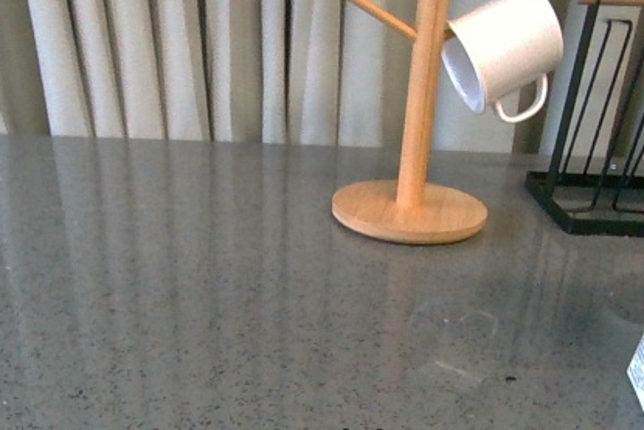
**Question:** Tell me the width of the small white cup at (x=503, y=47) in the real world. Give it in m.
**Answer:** 0.087 m.

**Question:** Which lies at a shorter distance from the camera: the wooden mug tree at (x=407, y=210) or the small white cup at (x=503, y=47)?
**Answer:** The small white cup.

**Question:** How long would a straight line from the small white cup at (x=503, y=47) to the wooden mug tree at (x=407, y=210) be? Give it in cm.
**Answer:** 13.8 cm.

